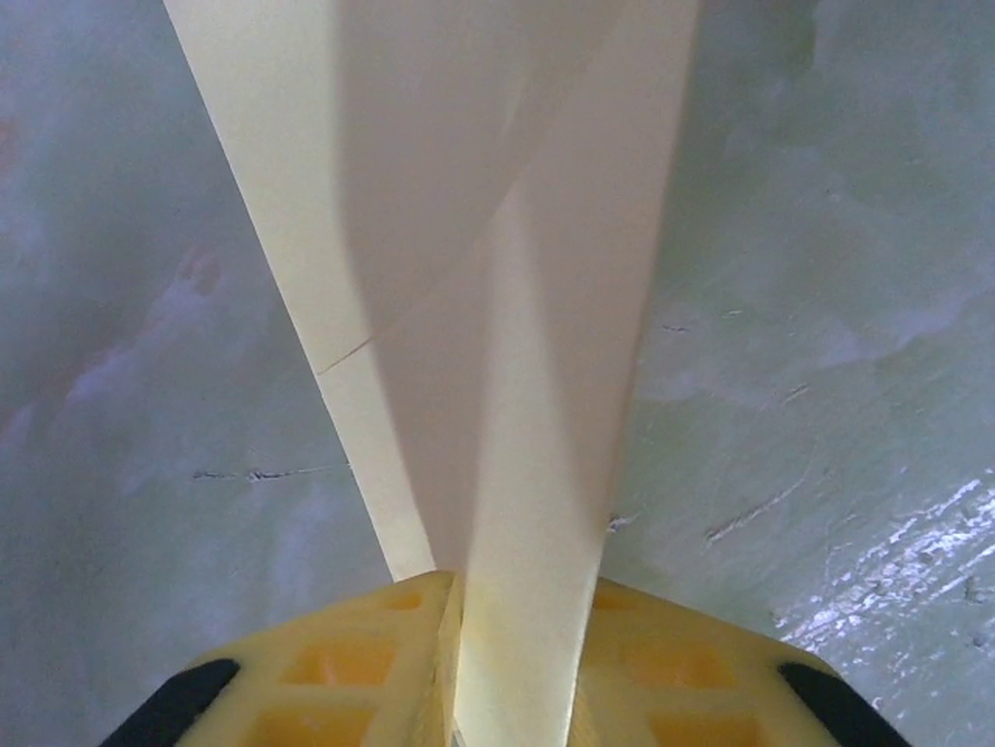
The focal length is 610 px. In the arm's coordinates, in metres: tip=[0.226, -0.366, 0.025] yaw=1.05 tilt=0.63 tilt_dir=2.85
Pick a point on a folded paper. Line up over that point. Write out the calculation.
Folded paper: pixel (498, 280)
Where the gripper would land: (504, 564)
Offset right in the picture ≈ -0.002 m
Offset up in the picture ≈ 0.046 m
Picture right, in the arm's axes = (cos(yaw), sin(yaw)) = (cos(1.05), sin(1.05)) = (0.498, 0.867)
Picture up, in the arm's axes = (-sin(yaw), cos(yaw)) = (-0.867, 0.498)
Move = offset right × picture right + offset up × picture up = -0.002 × (0.498, 0.867) + 0.046 × (-0.867, 0.498) = (-0.041, 0.021) m
New position = tip + move = (0.226, -0.366) + (-0.041, 0.021) = (0.185, -0.345) m
Distance to move = √((-0.041)² + 0.021²) = 0.046 m
Lined up already (within 0.02 m)? 0.046 ≥ 0.02, so no
